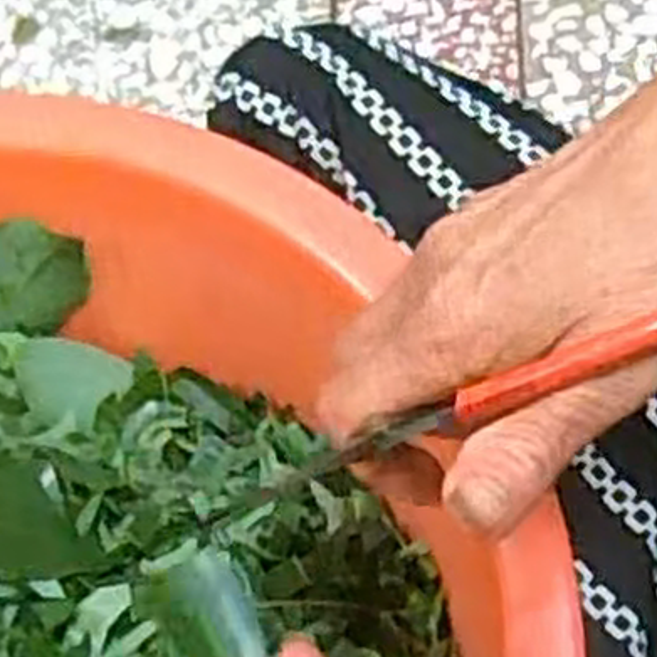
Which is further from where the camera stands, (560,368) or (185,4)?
(185,4)

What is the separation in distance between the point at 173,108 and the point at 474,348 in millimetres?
798

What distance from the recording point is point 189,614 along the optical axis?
0.958 feet

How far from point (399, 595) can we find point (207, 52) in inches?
28.75

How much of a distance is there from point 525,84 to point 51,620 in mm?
724

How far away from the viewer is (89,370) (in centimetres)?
51.3

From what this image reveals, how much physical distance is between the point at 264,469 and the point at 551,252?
21.7 cm

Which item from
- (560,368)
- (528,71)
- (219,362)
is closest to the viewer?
(560,368)

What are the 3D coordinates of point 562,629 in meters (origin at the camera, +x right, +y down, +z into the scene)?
(0.067, 0.086, 0.357)

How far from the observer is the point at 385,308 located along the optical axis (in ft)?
1.066

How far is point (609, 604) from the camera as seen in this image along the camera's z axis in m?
0.417

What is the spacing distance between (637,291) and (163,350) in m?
0.267

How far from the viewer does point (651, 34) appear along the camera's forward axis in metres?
1.059

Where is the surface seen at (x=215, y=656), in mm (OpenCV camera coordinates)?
(-26, 75, 290)

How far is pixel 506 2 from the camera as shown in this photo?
108.7 cm

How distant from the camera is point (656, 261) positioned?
0.892 feet

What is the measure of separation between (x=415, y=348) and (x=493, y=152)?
22.2 centimetres

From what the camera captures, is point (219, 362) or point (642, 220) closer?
point (642, 220)

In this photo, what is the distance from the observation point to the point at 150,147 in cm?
45.7

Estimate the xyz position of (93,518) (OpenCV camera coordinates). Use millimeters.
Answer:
(-88, 71, 478)

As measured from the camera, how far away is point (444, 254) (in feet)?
0.990

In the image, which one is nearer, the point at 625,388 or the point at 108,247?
the point at 625,388

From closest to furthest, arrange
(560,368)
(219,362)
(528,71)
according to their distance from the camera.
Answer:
1. (560,368)
2. (219,362)
3. (528,71)
